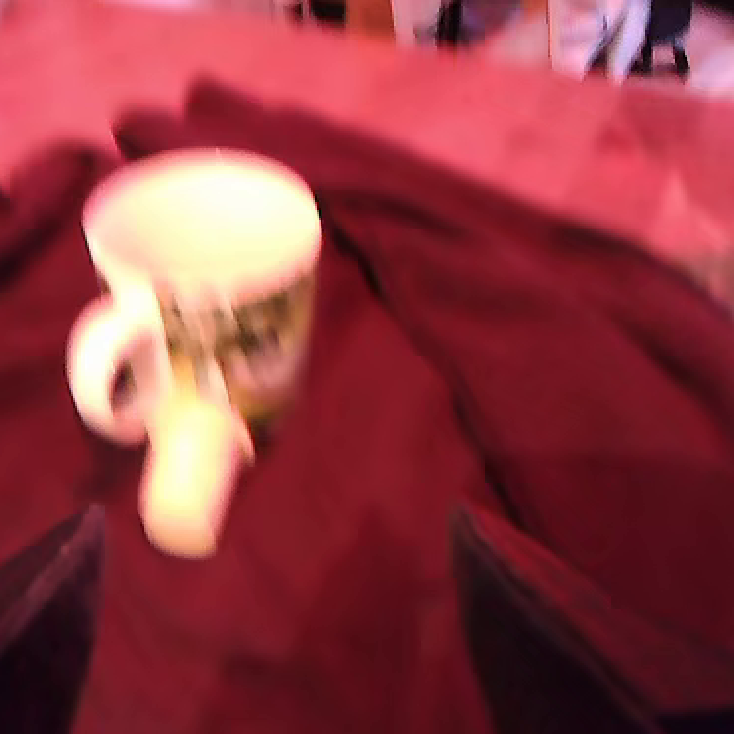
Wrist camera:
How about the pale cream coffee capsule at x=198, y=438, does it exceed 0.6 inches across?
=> Yes.
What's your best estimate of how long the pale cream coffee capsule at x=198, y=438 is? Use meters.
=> About 0.052 meters.
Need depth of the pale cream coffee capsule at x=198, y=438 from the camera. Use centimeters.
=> About 30.5 centimeters.
